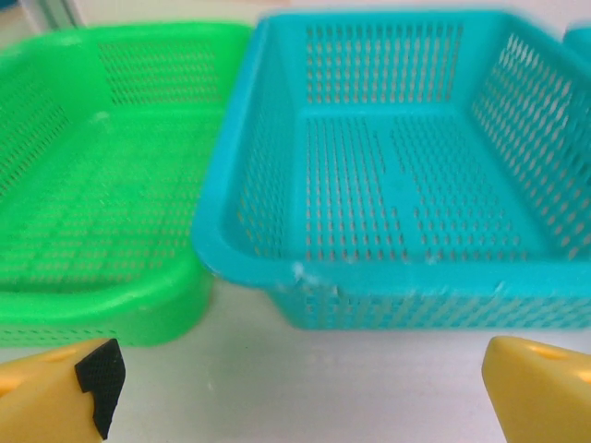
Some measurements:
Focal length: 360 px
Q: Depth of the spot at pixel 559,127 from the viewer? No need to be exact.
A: 27 centimeters
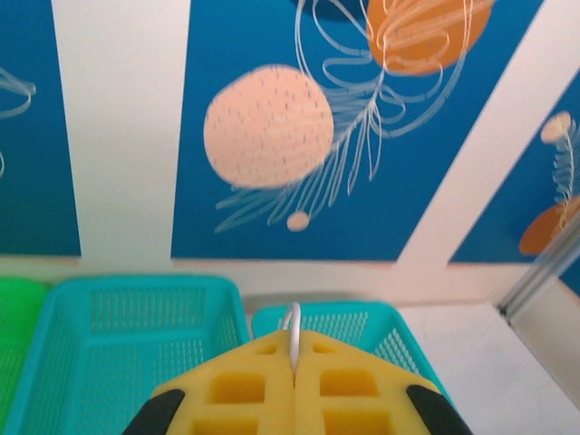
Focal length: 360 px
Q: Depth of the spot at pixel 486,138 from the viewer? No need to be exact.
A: 55 centimeters
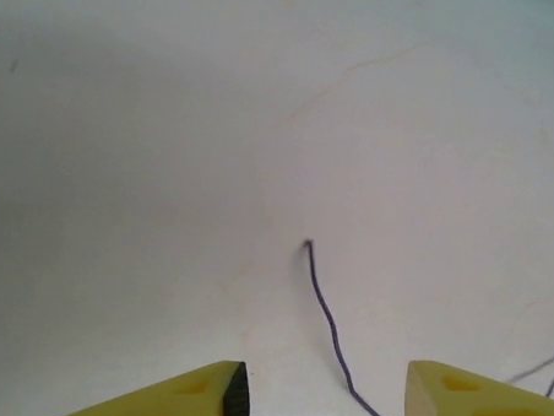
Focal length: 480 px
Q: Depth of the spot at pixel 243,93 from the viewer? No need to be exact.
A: 17 centimeters
